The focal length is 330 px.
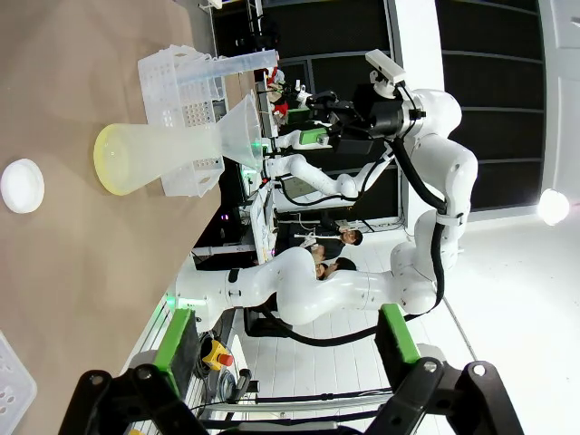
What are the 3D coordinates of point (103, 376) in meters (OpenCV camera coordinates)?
(-0.061, 0.050, 0.088)

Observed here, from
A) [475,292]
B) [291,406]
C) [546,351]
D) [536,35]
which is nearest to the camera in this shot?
[291,406]

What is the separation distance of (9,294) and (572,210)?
222.32 inches

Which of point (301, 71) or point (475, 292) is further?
point (301, 71)

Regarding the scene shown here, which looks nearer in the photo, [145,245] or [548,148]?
[145,245]

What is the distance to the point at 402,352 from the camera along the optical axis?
0.107 meters

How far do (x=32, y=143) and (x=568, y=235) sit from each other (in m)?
5.432

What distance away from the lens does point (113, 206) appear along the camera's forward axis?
42.2cm

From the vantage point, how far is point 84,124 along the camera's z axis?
14.05 inches

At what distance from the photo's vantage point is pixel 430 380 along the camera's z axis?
0.090 meters

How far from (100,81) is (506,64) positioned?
16.571 ft

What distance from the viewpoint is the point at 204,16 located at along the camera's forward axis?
11.416 ft

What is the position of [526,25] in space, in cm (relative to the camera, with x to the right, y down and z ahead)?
(349.9, -290.5, 325.4)

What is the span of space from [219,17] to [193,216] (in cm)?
394.9

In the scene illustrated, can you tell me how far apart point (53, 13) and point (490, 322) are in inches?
135.31

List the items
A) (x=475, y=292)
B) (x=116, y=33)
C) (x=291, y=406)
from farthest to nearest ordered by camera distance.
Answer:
(x=475, y=292)
(x=291, y=406)
(x=116, y=33)

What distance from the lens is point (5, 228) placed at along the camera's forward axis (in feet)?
0.729

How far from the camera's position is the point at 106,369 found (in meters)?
0.343

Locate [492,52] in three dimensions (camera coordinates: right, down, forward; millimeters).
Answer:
(2827, -2378, 3500)

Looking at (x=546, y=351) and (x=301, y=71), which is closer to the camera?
(x=546, y=351)

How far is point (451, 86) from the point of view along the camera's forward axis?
375.3 centimetres

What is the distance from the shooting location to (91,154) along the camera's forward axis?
0.371 meters

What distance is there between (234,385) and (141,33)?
1067 millimetres
